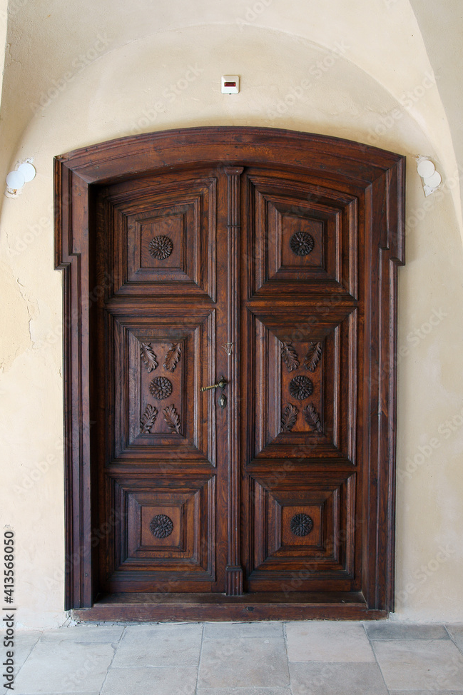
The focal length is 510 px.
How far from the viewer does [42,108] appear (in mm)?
2759

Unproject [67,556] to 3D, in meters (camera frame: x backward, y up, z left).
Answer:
(-2.80, -1.14, 0.90)

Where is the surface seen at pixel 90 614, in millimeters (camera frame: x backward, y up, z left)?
(-2820, -1467, 772)

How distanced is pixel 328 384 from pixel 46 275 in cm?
169

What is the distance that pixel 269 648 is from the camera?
260 cm

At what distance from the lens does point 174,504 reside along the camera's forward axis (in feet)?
9.75

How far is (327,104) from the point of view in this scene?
280cm

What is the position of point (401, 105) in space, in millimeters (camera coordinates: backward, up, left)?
(-2801, 1329, -932)

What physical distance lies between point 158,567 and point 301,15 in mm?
3140

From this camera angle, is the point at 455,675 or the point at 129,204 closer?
the point at 455,675

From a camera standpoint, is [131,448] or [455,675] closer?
[455,675]

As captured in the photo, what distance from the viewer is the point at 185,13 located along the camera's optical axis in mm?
2716

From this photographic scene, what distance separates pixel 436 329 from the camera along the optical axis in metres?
2.82

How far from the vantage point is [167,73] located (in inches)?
109

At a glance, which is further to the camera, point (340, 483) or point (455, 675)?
point (340, 483)

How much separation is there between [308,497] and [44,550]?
150 centimetres

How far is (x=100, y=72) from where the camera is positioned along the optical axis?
2776 mm

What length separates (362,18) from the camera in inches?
102

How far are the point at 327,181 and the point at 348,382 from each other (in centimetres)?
115

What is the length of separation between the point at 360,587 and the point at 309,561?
0.33 metres

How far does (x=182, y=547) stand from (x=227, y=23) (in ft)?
9.69
